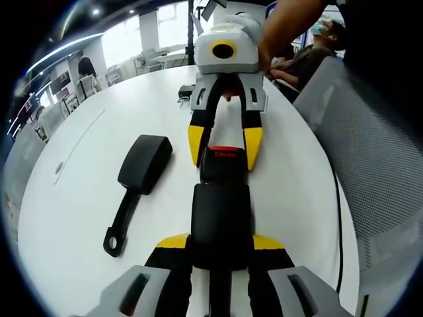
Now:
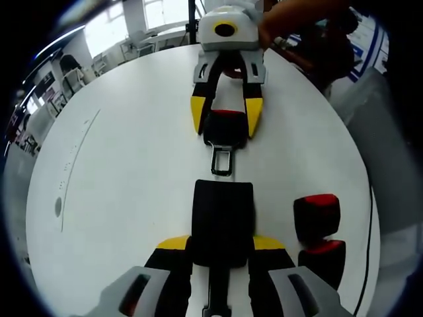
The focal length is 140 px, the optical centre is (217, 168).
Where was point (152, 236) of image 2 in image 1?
[108, 173]
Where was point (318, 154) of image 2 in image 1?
hidden
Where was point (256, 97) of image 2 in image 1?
moved
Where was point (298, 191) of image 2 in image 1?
hidden
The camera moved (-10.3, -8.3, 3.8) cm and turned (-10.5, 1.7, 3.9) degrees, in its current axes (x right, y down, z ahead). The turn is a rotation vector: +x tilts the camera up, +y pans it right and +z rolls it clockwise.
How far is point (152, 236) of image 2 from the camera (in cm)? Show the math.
Match in image 1: (108, 173)
Lens distortion: too large to triangulate
Estimated depth ≈ 12.4 cm
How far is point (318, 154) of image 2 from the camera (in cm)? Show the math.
Match in image 1: hidden, so can't triangulate
Estimated depth ≈ 16.5 cm
